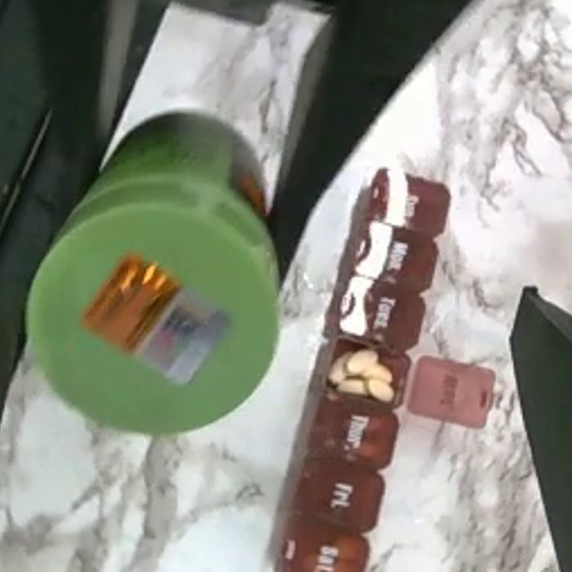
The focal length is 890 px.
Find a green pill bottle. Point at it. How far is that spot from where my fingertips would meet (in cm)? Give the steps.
Where the fingertips would meet: at (258, 329), depth ≈ 14.9 cm
Green pill bottle: at (156, 284), depth ≈ 17.0 cm
Forward = object depth − fingertip depth = 17.0 − 14.9 = 2.1 cm
Right of the fingertips ≈ -2.0 cm
Down from the fingertips ≈ -0.6 cm
Distance = √(forward² + right² + down²) = √(2.1² + (-2.0)² + (-0.6)²) = 3.0 cm
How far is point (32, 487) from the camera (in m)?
0.406
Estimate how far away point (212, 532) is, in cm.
41.2
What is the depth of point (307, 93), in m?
0.227
